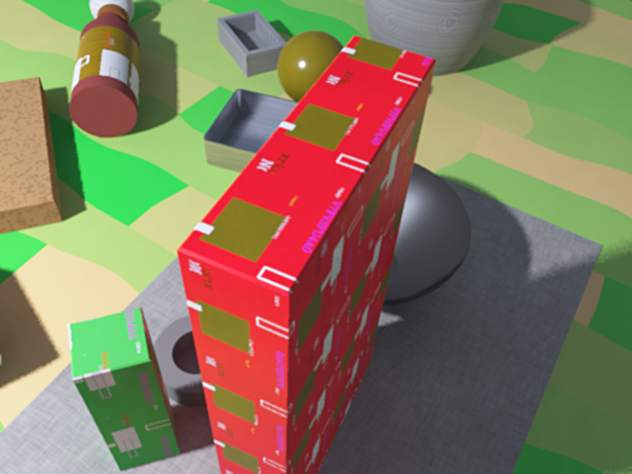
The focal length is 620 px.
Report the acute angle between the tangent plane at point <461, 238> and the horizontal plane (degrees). 66°
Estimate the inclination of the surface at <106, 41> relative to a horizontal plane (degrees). 8°
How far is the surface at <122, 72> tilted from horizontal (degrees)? 43°
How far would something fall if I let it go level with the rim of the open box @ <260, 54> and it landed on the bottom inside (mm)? 19mm
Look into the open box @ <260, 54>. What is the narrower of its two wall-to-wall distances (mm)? 34mm
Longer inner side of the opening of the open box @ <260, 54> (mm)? 62mm
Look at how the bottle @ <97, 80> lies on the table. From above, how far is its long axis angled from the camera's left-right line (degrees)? 81°
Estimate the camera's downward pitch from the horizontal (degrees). 49°
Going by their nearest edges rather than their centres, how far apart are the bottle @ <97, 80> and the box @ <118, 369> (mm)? 262mm
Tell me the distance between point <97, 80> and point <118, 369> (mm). 308mm
